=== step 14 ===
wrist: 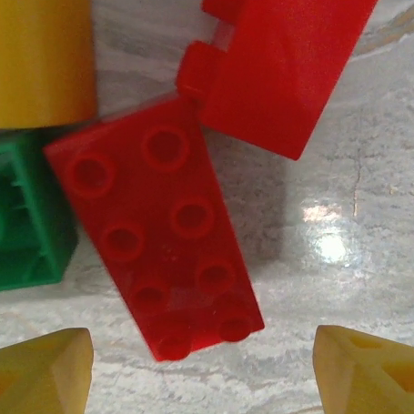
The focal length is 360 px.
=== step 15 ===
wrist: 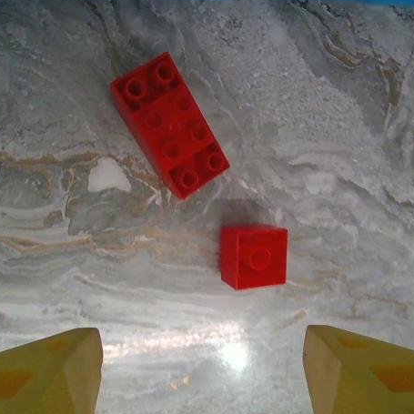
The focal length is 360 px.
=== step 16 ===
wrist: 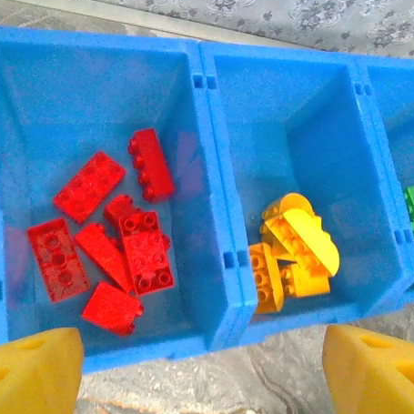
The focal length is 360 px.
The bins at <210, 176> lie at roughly 10.0 in from the camera.
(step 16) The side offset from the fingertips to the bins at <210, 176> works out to 0.3 in right.
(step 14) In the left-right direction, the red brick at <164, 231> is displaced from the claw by 0.3 in left.
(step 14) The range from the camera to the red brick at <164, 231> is 3.2 in.
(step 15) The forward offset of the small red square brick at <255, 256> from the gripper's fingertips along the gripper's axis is 3.8 in.
